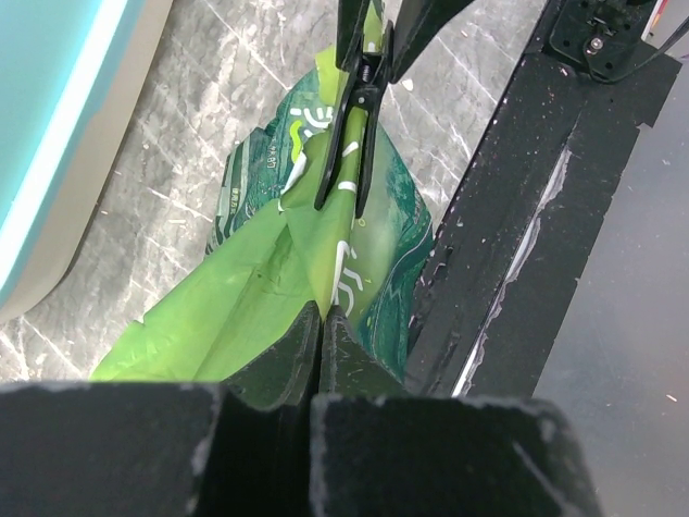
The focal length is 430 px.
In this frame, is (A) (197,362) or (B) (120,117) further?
(B) (120,117)

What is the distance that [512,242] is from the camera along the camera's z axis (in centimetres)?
33.4

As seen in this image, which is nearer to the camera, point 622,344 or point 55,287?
point 55,287

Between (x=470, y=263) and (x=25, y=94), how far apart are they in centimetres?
29.6

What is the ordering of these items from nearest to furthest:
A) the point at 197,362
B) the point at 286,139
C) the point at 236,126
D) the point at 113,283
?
the point at 197,362 < the point at 286,139 < the point at 113,283 < the point at 236,126

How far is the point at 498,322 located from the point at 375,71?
0.23m

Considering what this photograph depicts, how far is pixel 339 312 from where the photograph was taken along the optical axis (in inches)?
5.16

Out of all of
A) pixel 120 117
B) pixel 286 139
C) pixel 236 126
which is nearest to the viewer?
pixel 286 139

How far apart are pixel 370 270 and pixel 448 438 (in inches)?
5.59

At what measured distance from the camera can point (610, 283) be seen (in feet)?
1.10

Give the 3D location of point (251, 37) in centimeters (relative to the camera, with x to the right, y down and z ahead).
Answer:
(-7.5, -17.8, 34.2)

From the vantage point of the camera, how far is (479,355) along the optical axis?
321 millimetres

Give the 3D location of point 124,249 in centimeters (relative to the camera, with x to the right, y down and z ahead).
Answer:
(-16.4, -0.6, 31.6)

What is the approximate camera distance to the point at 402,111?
34.3 centimetres

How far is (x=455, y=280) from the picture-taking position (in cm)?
32.9

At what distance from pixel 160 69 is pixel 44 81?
131 mm

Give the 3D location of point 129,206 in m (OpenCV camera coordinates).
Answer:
(-0.162, -0.039, 0.320)

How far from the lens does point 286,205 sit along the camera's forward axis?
16.6 centimetres

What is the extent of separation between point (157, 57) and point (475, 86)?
25.7 cm

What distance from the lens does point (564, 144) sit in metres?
0.35

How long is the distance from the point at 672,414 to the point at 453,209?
0.23 meters

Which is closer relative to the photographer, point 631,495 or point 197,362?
point 197,362

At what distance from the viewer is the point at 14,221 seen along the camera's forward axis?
21.9 cm
